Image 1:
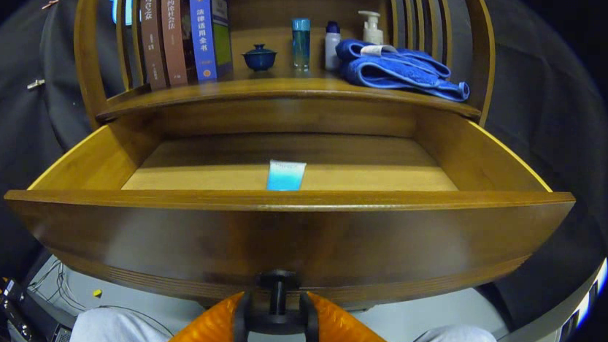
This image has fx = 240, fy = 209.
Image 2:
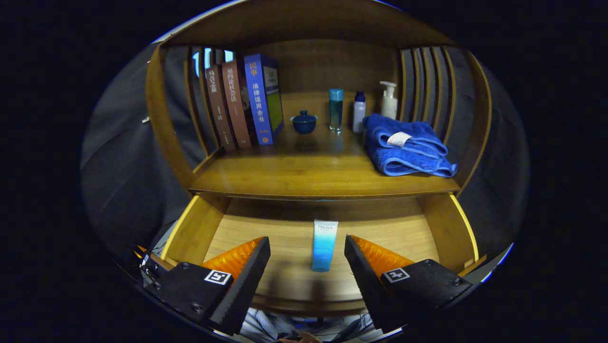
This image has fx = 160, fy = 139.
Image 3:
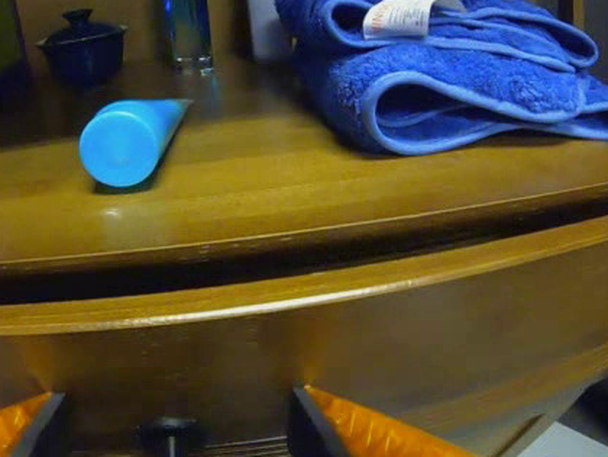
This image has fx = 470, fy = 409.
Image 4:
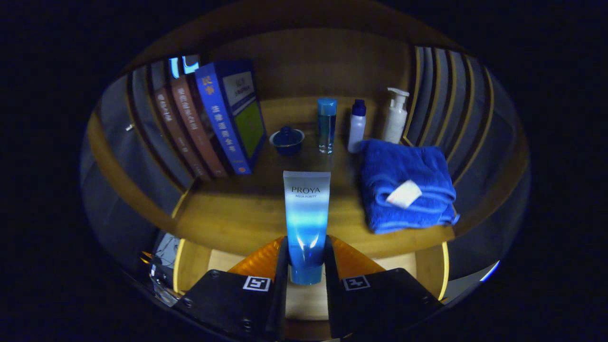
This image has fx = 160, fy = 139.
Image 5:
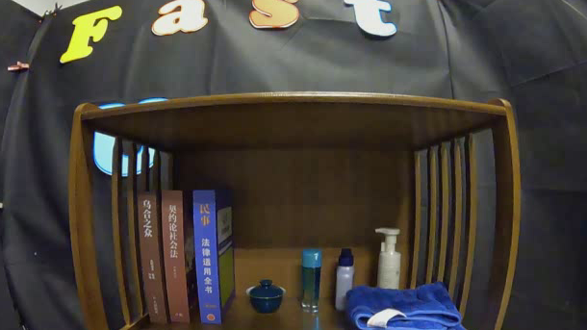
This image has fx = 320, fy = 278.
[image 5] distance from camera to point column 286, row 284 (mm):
638
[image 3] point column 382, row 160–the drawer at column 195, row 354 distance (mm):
124
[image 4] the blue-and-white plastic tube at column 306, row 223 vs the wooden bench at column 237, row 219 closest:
blue-and-white plastic tube
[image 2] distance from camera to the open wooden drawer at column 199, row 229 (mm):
228
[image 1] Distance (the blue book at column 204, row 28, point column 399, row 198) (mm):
434
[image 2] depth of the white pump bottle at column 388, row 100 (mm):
327
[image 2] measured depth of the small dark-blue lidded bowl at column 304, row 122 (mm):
357
